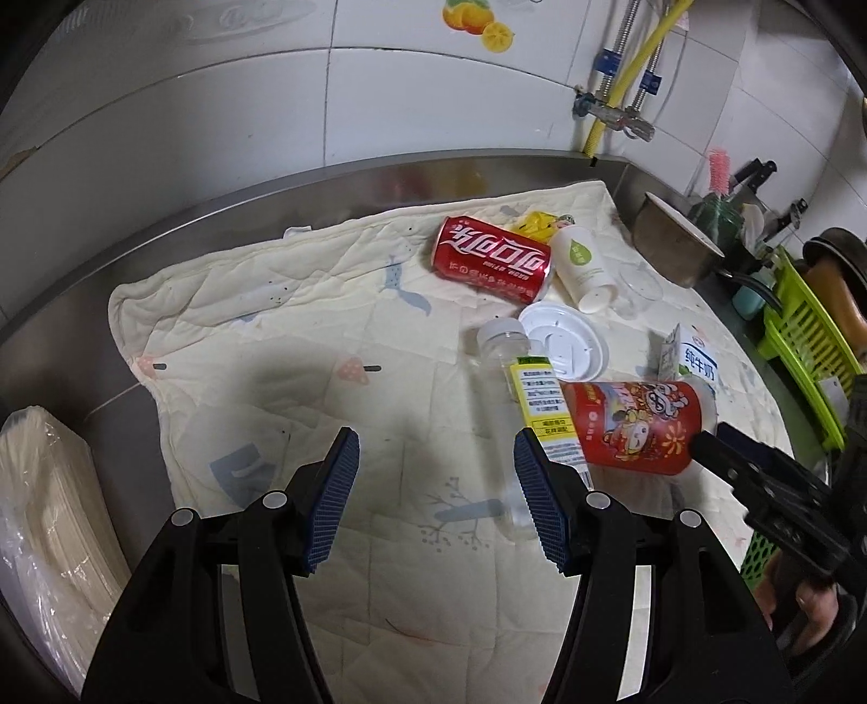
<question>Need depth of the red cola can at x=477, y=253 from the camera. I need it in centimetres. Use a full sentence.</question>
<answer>The distance from the camera to the red cola can at x=477, y=253 is 28.9 centimetres.</answer>
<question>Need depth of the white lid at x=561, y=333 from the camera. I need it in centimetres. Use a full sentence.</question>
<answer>The distance from the camera to the white lid at x=561, y=333 is 31.8 centimetres.</answer>
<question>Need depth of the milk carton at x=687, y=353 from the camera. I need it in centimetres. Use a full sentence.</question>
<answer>The distance from the camera to the milk carton at x=687, y=353 is 27.7 centimetres.</answer>
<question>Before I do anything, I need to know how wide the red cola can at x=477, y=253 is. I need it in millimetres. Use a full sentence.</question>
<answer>The red cola can at x=477, y=253 is approximately 58 millimetres in width.</answer>
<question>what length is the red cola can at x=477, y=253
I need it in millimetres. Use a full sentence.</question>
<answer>The object referred to as the red cola can at x=477, y=253 is roughly 110 millimetres long.</answer>
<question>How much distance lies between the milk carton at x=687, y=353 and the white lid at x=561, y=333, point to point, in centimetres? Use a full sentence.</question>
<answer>The white lid at x=561, y=333 lies at a distance from the milk carton at x=687, y=353 of about 14.5 centimetres.</answer>
